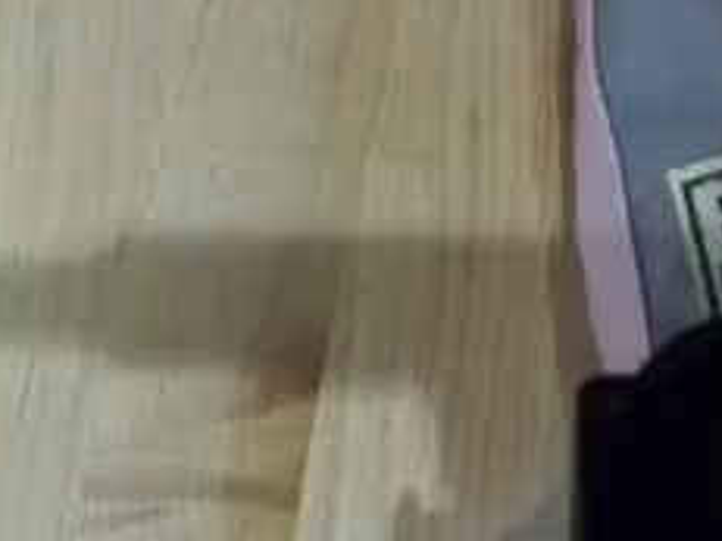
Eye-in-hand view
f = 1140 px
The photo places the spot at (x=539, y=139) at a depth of 260mm.
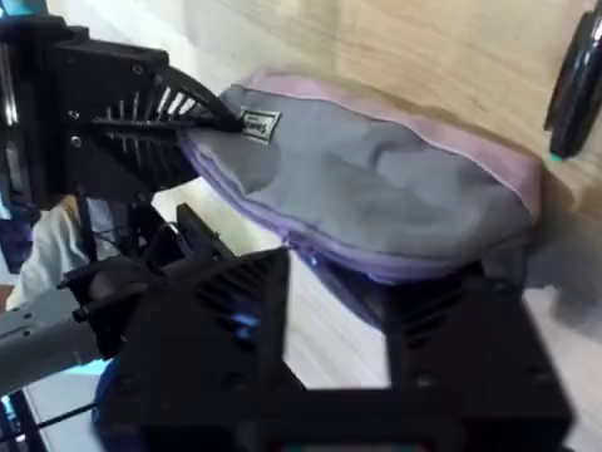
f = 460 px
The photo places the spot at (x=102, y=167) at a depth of 272mm.
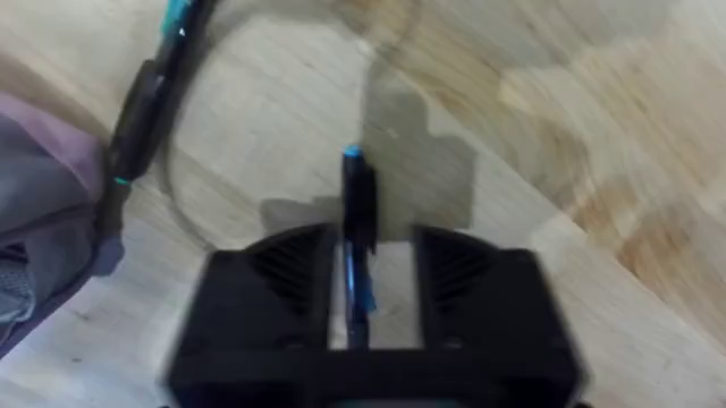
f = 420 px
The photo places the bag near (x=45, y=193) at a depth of 166mm.
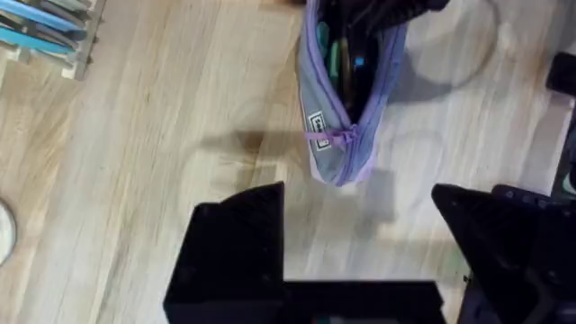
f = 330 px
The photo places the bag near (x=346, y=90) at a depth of 329mm.
